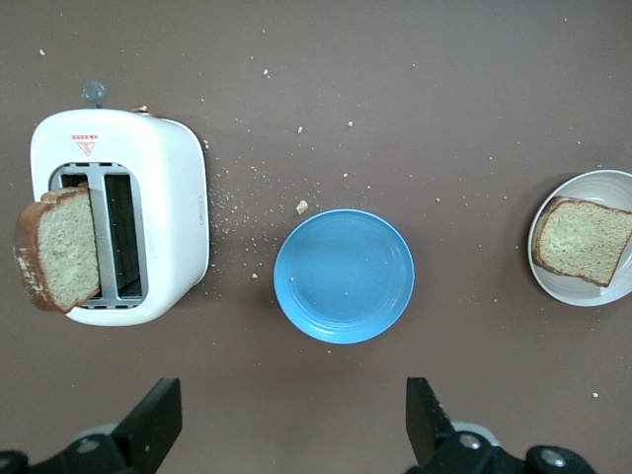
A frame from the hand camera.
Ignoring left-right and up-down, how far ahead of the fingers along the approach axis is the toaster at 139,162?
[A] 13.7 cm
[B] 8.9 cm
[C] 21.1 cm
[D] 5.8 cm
C
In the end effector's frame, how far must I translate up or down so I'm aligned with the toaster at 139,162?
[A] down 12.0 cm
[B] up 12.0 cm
B
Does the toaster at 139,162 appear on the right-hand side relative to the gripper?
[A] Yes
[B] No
B
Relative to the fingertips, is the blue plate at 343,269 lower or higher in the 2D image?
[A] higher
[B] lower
A
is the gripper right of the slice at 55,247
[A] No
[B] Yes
B
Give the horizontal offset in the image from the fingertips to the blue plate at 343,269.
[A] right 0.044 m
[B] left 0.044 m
A
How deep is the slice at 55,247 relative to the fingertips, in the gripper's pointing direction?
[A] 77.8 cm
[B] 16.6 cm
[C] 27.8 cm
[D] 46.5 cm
B
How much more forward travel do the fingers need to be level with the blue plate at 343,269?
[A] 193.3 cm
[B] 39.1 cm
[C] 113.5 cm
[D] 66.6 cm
B
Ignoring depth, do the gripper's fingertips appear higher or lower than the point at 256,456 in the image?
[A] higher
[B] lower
A
